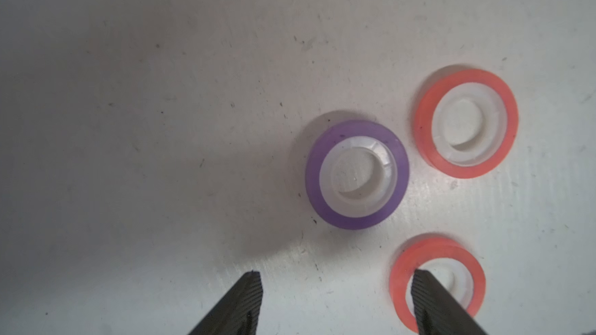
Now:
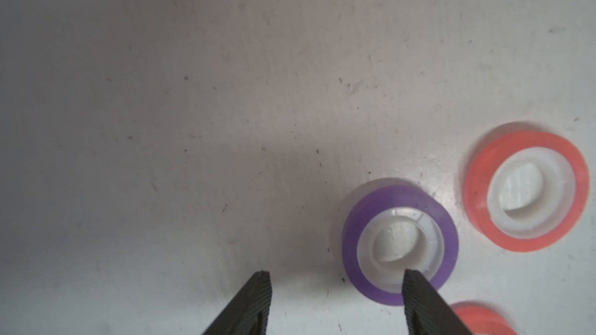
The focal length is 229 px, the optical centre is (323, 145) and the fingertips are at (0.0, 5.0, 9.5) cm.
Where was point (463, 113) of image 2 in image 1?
[406, 60]
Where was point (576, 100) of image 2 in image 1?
[503, 41]
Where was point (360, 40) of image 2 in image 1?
[309, 2]
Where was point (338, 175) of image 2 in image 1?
[301, 124]
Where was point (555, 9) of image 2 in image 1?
out of view
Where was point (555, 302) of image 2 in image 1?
[505, 226]
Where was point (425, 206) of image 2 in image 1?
[377, 135]
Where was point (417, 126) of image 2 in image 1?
[367, 75]
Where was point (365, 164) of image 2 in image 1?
[325, 112]
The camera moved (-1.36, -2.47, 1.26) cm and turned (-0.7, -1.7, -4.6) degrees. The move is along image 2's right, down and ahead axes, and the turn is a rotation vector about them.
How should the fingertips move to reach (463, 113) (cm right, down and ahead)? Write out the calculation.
Same point in image 1: (406, 60)
Lens distortion: small, but non-square pixels can throw off triangulation
Depth ≈ 10.1 cm
Right of the camera = (x − centre x) × depth ÷ focal length = (463 − 323) × 10.1 ÷ 229 = 6.2 cm
Down from the camera = (y − centre y) × depth ÷ focal length = (113 − 145) × 10.1 ÷ 229 = -1.4 cm
From the fingertips = (right, down, depth) − fingertips = (6.2, -1.4, 10.1) − (0.0, 5.0, 9.5) = (6.2, -6.4, 0.6) cm
Is that point where the fingertips would close? no
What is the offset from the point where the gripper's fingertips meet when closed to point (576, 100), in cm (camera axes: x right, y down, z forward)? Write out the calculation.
Same point in image 1: (503, 41)
Lens distortion: small
Without the rotation = (503, 41) rotated by (0.7, 1.7, 4.6) degrees = (523, 50)
Shift in x = 523 − 576 = -53 px
Pixels from centre = 523 − 323 = 200 px
Depth = (focal length × move right − pixels from centre × move ahead) ÷ shift = (229 × (-1.36) − 200 × 1.26) ÷ (-53) = (-311.44 − 252) ÷ (-53) = -563.44 ÷ (-53) = 10.6 cm
Right of the camera = (x − centre x) × depth ÷ focal length = (576 − 323) × 10.6 ÷ 229 = 11.7 cm
Down from the camera = (y − centre y) × depth ÷ focal length = (100 − 145) × 10.6 ÷ 229 = -2.1 cm
From the fingertips = (right, down, depth) − fingertips = (11.7, -2.1, 10.6) − (0.0, 5.0, 9.5) = (11.7, -7.1, 1.1) cm
Is that point where the fingertips would close? no
